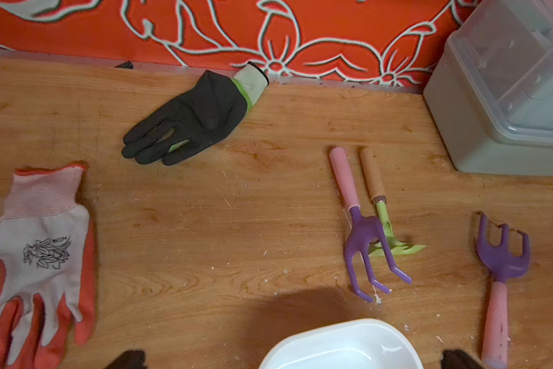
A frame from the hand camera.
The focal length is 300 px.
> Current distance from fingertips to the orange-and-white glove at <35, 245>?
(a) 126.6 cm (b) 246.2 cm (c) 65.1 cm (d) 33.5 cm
(d)
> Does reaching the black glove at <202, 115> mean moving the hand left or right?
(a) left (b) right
(a)
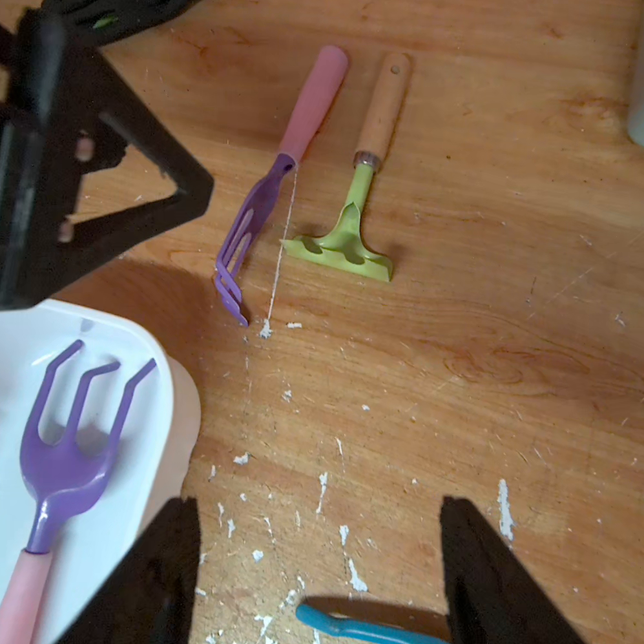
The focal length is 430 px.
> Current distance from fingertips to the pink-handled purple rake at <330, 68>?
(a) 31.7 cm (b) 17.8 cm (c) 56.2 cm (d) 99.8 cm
(a)
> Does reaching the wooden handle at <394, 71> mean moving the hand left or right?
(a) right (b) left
(a)
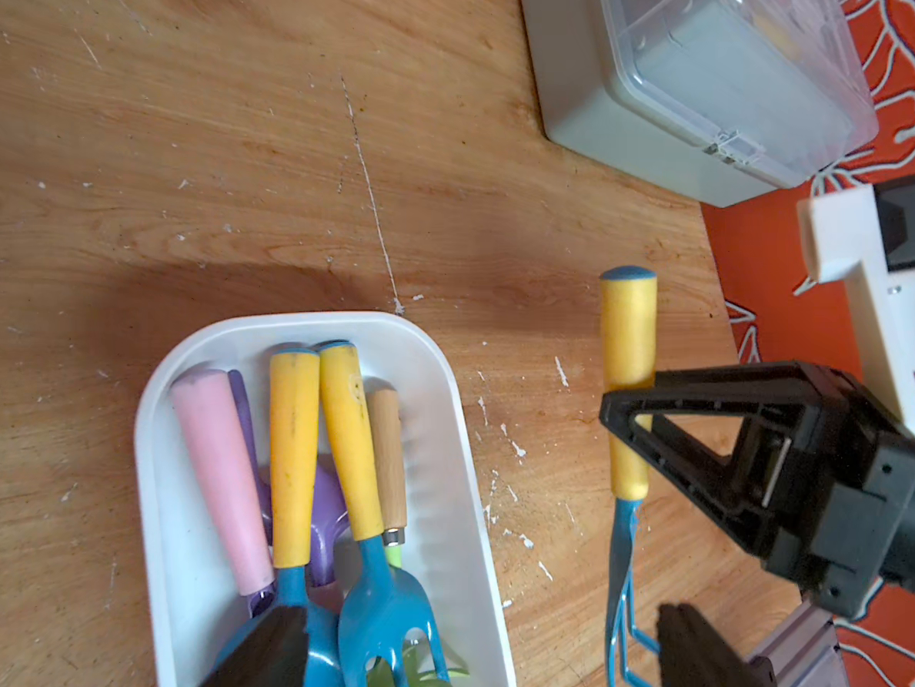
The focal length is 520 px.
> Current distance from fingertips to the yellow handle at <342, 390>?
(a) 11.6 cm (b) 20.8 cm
(b)
